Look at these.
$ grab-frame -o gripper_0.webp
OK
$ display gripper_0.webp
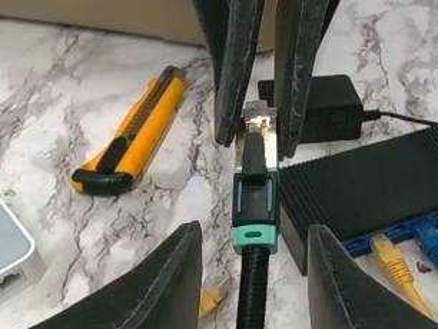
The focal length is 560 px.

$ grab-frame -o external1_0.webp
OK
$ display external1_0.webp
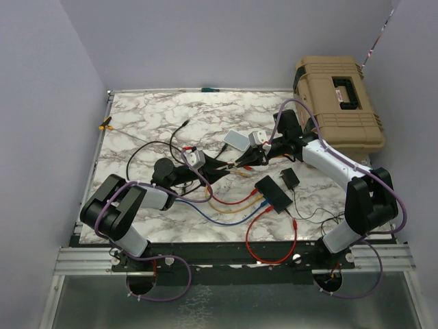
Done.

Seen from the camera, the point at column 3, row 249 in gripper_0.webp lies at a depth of 33.3 cm.
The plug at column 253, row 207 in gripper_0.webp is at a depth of 14.3 cm.
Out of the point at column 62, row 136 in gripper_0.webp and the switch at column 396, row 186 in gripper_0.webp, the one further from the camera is the point at column 62, row 136 in gripper_0.webp.
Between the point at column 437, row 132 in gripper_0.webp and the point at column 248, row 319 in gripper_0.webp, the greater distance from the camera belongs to the point at column 437, row 132 in gripper_0.webp.
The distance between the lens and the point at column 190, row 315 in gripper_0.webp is 13.6 cm.
